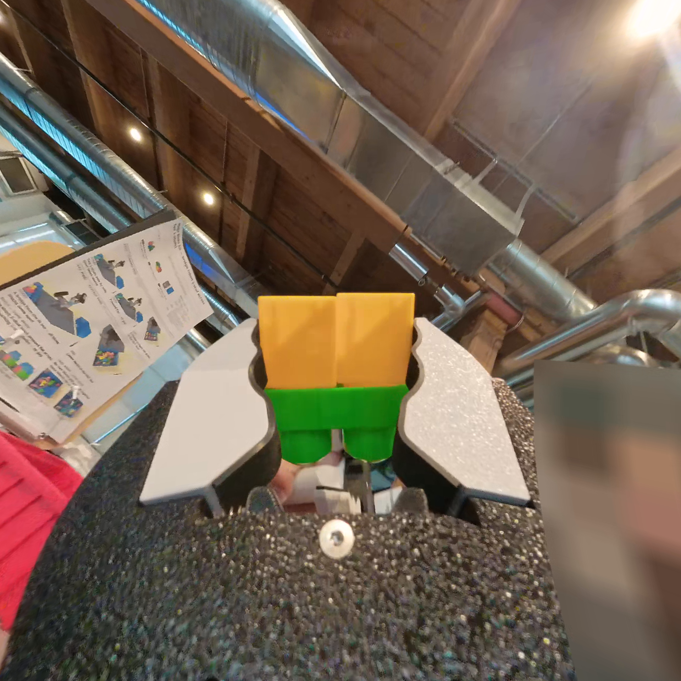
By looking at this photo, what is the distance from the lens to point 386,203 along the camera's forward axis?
166.6 centimetres

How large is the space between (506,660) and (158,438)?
7.6cm

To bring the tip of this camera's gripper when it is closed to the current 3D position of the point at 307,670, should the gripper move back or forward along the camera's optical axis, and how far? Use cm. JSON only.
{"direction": "back", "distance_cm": 10.7}

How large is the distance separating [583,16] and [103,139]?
5084 millimetres

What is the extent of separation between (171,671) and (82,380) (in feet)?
2.289

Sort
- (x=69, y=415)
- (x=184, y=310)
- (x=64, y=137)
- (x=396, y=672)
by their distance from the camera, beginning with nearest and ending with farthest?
(x=396, y=672) → (x=69, y=415) → (x=184, y=310) → (x=64, y=137)

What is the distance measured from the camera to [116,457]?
0.066 metres

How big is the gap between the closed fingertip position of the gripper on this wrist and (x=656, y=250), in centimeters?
261.2

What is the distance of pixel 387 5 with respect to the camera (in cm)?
179.9

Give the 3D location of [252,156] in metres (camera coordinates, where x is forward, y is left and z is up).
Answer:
(2.642, 0.815, 1.704)

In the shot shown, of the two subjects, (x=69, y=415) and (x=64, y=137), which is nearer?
(x=69, y=415)

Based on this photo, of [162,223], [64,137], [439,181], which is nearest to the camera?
[162,223]

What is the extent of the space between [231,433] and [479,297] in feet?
6.767

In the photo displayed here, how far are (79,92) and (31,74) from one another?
0.626 m

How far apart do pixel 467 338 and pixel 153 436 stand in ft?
6.558

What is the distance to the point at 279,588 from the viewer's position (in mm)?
43

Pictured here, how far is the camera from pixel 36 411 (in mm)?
484

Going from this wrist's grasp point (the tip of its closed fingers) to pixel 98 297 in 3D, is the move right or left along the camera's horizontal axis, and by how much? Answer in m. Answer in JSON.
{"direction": "left", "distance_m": 0.457}

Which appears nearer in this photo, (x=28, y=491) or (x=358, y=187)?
(x=28, y=491)

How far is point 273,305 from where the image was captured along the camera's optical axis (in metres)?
0.116

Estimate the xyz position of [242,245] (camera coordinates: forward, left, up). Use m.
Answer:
(3.474, 1.188, 1.149)

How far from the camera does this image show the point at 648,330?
1.200 m

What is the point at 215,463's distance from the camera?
0.065 m

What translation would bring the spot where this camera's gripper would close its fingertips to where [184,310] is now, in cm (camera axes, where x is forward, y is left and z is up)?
(60.2, 40.6, 6.8)

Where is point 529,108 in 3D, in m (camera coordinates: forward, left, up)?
(1.716, -1.132, 1.394)

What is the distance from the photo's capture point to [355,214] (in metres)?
2.123

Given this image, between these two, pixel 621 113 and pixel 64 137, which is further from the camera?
pixel 64 137
